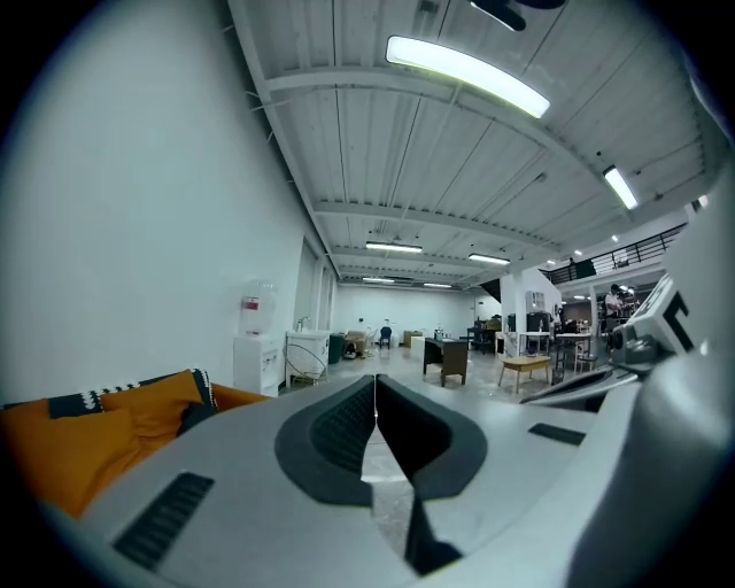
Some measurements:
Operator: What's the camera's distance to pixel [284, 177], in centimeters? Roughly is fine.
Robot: 179 centimeters
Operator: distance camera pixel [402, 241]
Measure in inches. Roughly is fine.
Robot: 155 inches
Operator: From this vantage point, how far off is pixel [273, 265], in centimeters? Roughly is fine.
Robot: 186 centimeters
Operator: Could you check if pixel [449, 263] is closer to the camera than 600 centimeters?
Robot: yep
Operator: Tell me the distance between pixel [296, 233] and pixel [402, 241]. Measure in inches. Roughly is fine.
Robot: 94 inches
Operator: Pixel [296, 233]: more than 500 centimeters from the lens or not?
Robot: nope
